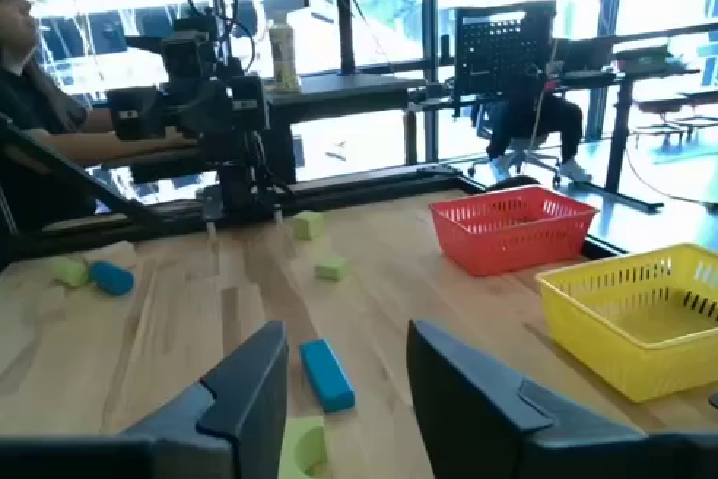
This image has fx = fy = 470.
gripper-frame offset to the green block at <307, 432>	left 0.010 m, down 0.149 m and forward 0.141 m
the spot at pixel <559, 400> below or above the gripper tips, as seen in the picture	below
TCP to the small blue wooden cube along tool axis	0.196 m
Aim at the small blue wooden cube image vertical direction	down
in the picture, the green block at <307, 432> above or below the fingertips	below
